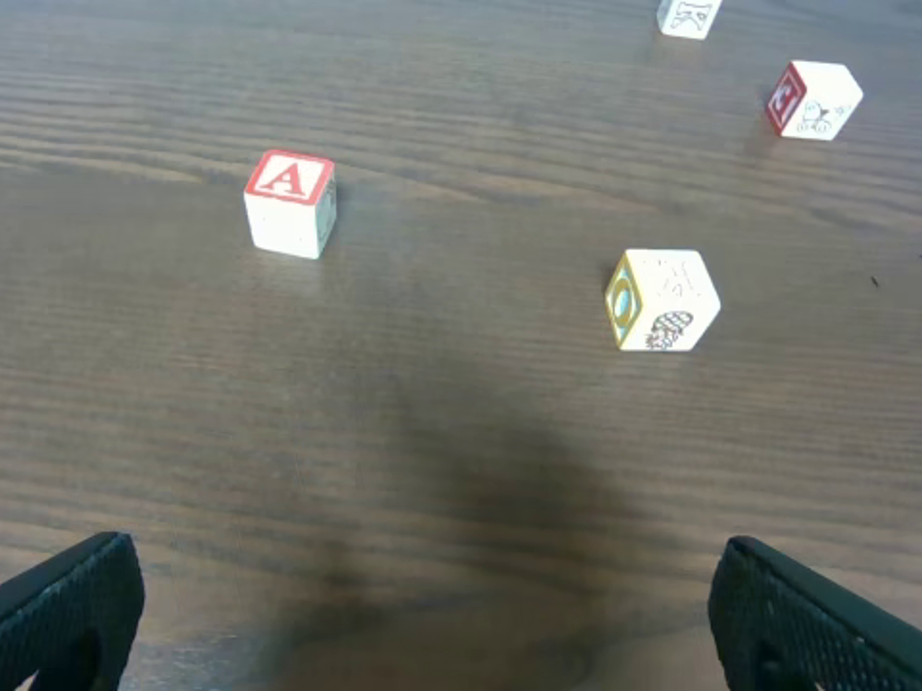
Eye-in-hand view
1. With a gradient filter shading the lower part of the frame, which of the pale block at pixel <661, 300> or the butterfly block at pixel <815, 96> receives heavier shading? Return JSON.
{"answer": "the pale block"}
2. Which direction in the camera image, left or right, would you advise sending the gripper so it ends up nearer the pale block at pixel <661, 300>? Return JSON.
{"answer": "right"}
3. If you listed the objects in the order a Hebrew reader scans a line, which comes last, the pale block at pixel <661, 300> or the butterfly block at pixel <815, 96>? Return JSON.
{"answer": "the pale block"}
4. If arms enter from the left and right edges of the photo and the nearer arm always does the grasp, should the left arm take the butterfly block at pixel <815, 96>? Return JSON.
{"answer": "no"}
